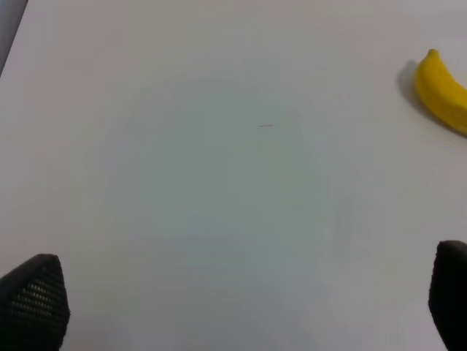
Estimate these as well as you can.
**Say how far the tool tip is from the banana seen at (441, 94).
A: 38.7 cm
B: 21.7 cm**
A

